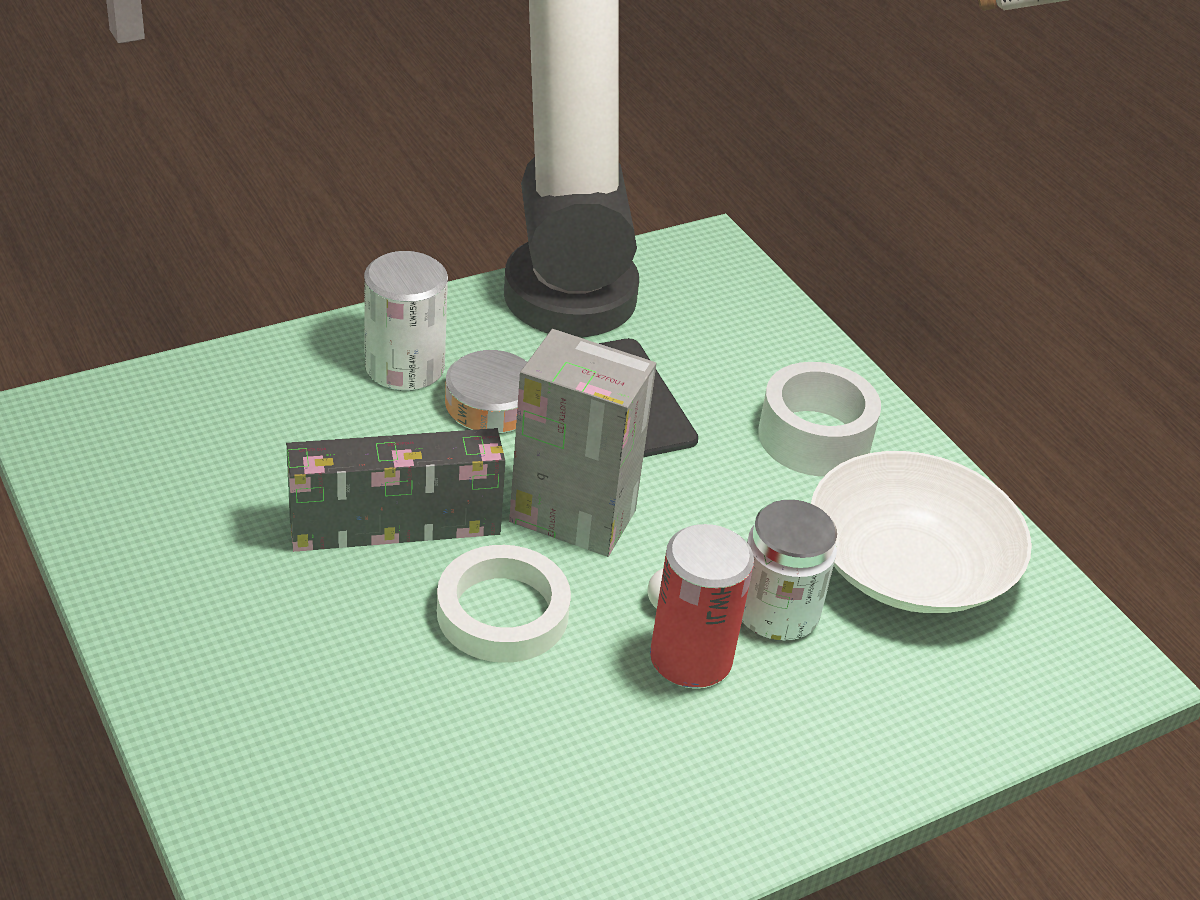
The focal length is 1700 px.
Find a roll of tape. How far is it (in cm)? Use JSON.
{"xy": [824, 397], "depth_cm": 158.0}
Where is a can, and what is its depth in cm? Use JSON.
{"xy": [701, 605], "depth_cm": 126.1}
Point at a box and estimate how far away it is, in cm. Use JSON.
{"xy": [580, 441], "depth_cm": 135.8}
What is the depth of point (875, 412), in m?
1.52
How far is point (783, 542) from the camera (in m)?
1.31
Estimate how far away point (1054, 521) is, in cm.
252.4
